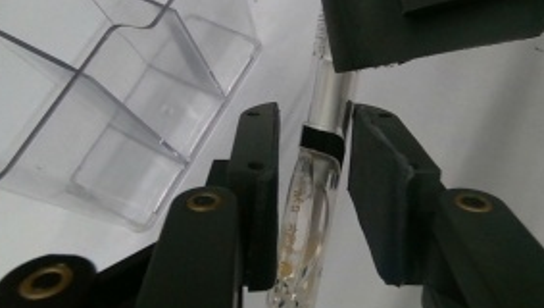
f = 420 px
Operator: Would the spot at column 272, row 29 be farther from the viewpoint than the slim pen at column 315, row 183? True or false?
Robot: true
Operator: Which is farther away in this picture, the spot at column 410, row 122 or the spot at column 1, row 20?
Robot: spot at column 410, row 122
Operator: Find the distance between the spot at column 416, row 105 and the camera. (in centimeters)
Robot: 21.8
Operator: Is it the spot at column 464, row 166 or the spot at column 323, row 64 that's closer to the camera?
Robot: spot at column 323, row 64
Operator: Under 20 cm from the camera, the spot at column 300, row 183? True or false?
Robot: true
